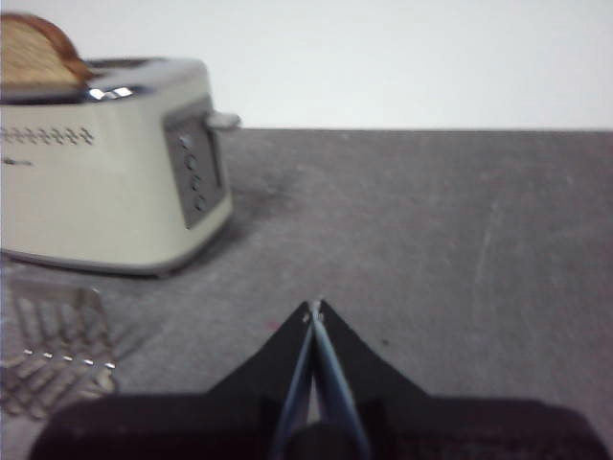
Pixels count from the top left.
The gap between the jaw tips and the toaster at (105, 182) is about thirty centimetres.
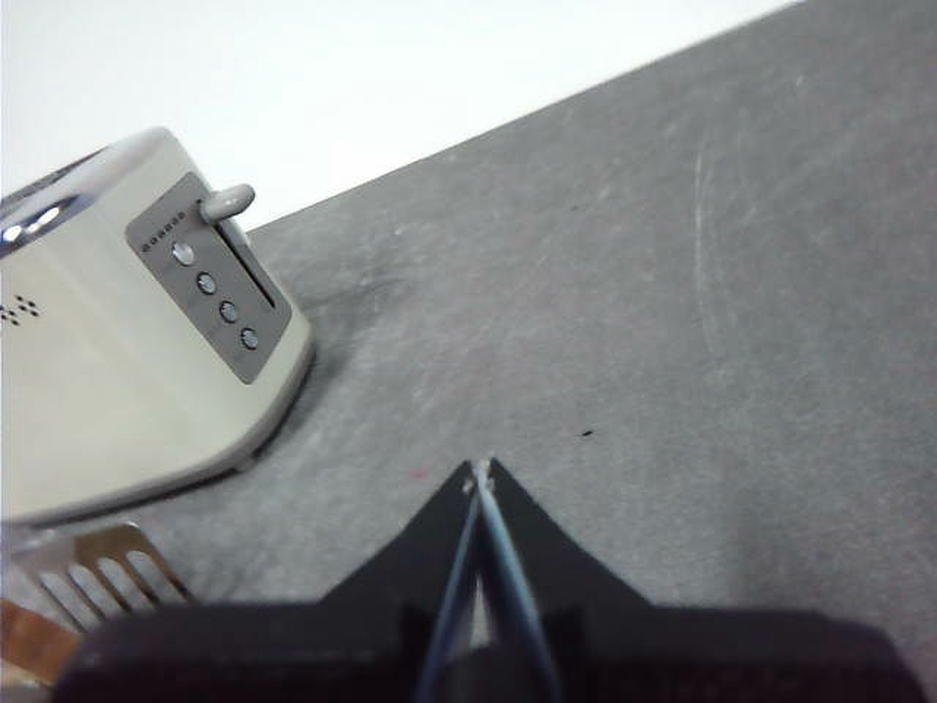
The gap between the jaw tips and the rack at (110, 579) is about thirty-one centimetres.
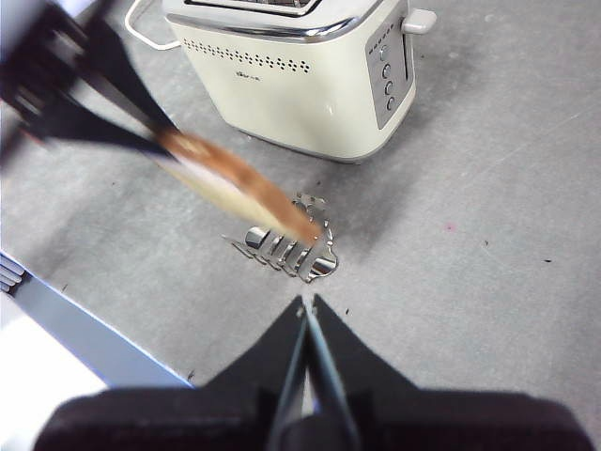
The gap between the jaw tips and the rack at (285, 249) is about thirty-four centimetres.
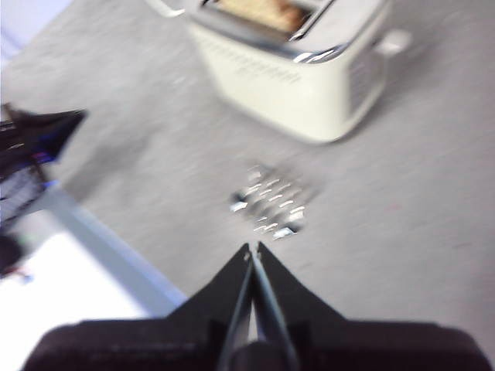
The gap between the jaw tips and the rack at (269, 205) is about thirty-seven centimetres.
